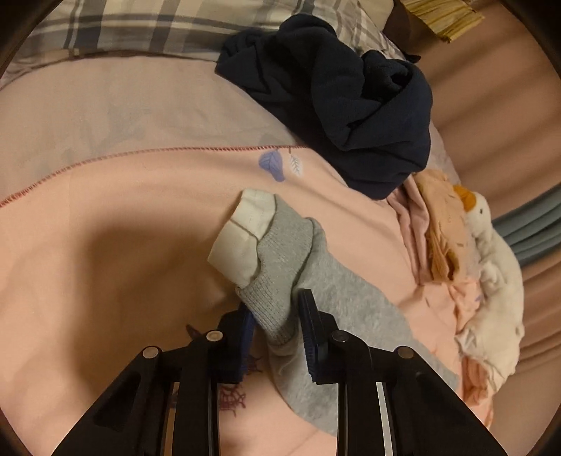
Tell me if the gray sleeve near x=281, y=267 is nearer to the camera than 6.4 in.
Yes
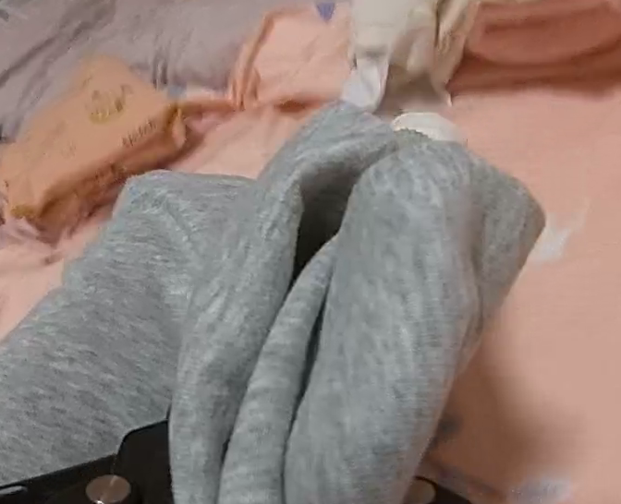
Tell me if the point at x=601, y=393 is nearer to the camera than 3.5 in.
No
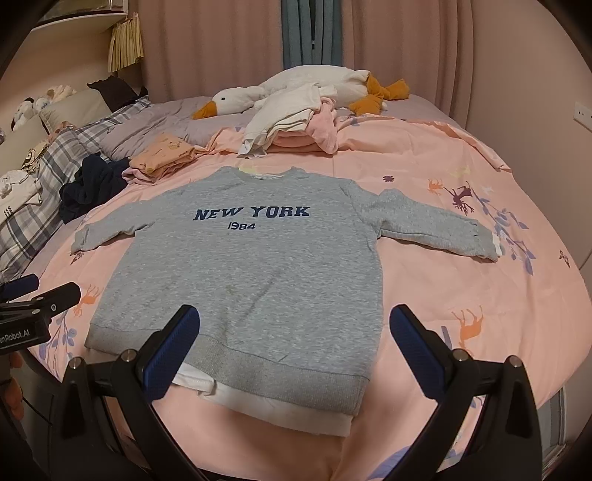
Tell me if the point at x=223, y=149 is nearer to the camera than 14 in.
No
